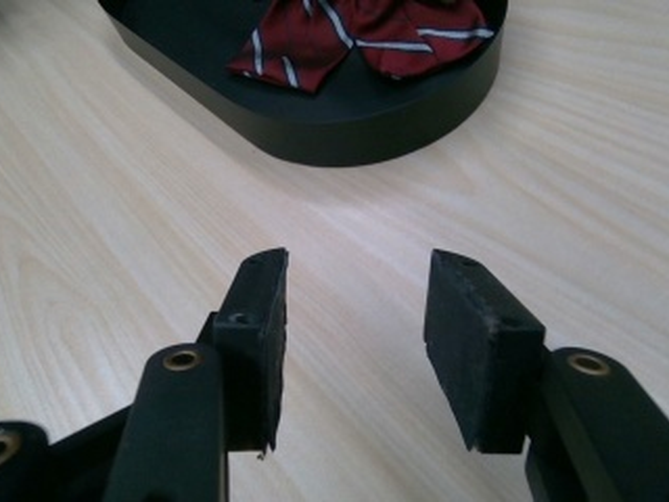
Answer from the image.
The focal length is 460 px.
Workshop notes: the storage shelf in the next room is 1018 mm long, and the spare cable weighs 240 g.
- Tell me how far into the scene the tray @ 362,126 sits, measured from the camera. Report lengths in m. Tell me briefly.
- Maybe 0.193 m.
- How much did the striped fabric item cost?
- I can't tell its price from the photo.
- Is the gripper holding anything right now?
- No, nothing
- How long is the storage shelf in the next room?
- 1018 mm
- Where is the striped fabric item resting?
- It is in the black tray on the wooden surface.
